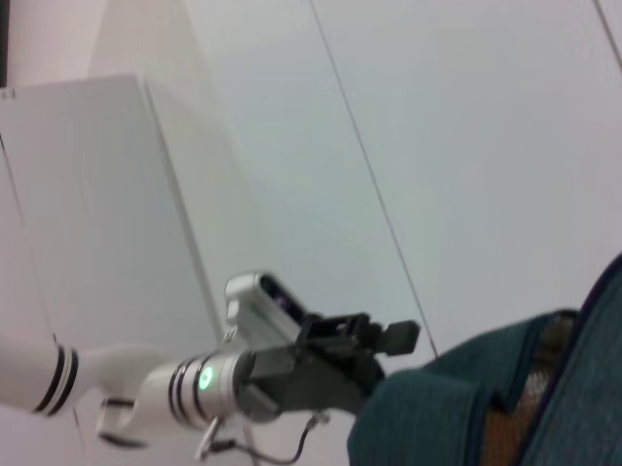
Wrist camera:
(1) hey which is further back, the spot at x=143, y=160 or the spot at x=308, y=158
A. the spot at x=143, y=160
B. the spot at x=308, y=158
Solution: A.
